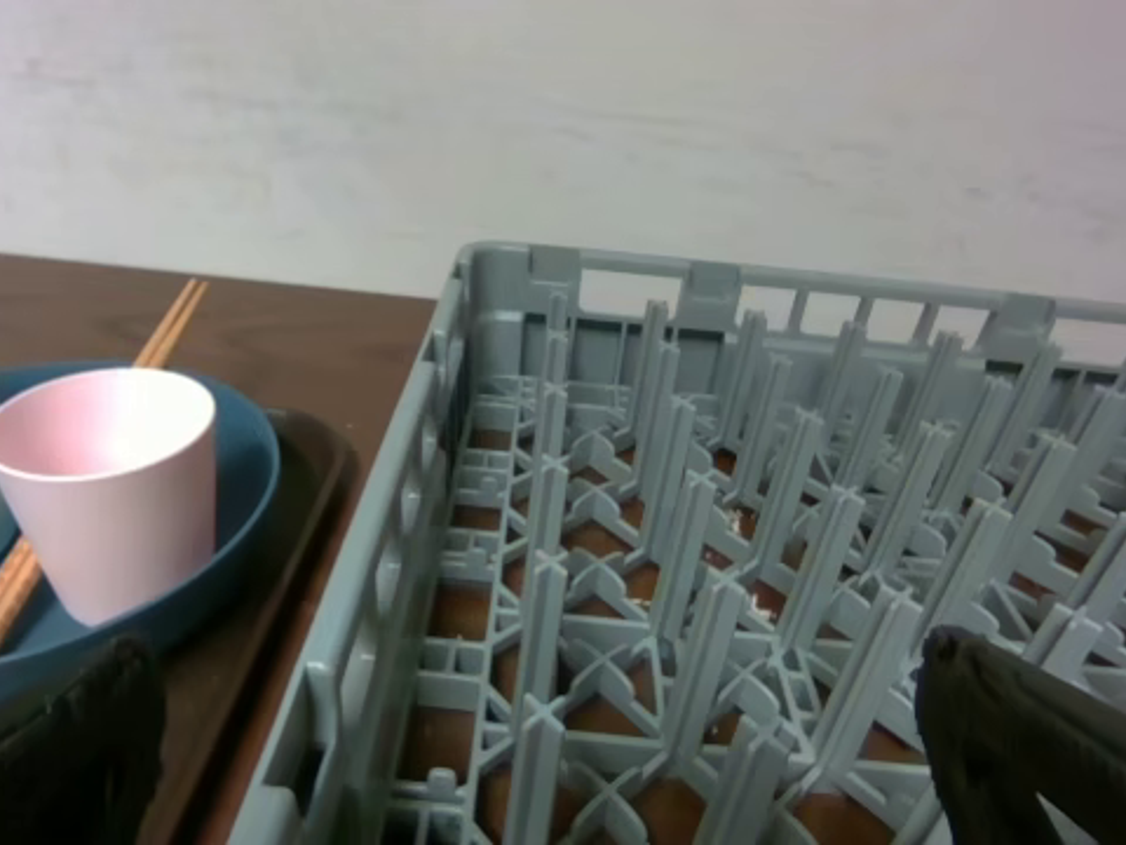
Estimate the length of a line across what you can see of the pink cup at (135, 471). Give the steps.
Actual span ≈ 7.0 cm
Edge pixels: (24, 530), (211, 432)
Span in pixels = √((211 - 24)² + (530 - 432)²) = 211 px
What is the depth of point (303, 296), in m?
0.606
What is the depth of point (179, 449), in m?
0.262
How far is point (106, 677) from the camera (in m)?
0.085
